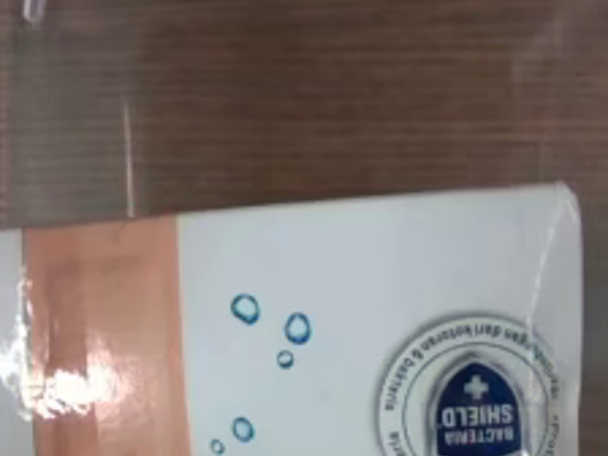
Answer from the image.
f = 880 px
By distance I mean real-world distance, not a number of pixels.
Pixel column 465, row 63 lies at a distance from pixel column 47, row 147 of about 7.2 cm.
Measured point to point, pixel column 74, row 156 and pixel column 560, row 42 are 8.3 cm apart.
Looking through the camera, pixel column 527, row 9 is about 15.0 cm away.
